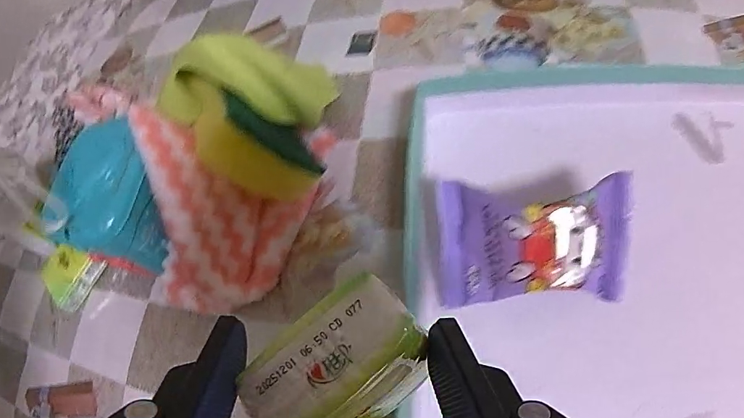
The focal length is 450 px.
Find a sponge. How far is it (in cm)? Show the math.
Position in the image: (251, 155)
Endpoints: (227, 177), (260, 116)
Span in the image = sqrt((260 - 227)**2 + (177 - 116)**2) = 69 px
True span ~ 3.4 cm
Depth = focal length * true span / span in the image = 450 * 3.4 / 69 = 22.2 cm
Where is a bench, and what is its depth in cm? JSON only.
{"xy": [469, 17], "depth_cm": 30.1}
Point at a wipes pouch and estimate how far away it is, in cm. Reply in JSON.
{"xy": [530, 238], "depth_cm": 17.9}
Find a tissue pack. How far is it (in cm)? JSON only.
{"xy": [335, 376], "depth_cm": 10.0}
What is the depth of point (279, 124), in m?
0.242
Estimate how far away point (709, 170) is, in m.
0.189
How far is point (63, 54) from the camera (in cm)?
54.1
